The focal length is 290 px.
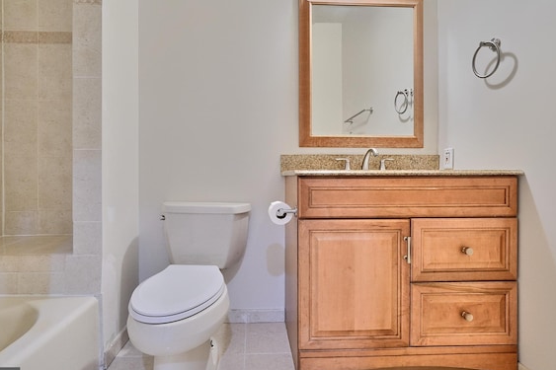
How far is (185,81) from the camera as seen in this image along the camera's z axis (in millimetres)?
1624

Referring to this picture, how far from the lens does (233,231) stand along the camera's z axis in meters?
1.45

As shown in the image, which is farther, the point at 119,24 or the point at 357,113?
the point at 357,113

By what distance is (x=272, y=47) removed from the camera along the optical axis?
1.65 metres

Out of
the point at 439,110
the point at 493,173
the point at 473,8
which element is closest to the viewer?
the point at 493,173

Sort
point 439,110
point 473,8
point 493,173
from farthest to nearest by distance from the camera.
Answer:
point 439,110, point 473,8, point 493,173

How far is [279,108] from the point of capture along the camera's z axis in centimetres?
167

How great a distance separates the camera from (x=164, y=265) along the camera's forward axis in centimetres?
165

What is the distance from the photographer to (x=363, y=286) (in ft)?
3.79

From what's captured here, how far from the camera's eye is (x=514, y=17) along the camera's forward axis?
122cm

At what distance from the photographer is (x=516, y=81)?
1210 mm

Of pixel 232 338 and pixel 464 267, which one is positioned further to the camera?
pixel 232 338

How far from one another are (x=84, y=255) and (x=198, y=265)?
0.48 m

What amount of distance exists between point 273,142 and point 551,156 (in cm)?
119

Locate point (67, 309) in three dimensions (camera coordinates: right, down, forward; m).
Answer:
(-0.82, 0.48, 1.09)

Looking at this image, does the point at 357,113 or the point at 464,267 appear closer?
the point at 464,267

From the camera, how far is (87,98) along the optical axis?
1173 millimetres

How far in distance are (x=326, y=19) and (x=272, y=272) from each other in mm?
1516

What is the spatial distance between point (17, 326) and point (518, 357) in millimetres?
2033

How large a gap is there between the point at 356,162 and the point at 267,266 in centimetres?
81

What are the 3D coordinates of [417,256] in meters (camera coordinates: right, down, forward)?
(0.55, 0.28, 1.16)

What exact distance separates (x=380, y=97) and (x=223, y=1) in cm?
107

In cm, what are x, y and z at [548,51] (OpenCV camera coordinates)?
(99, -49, 108)
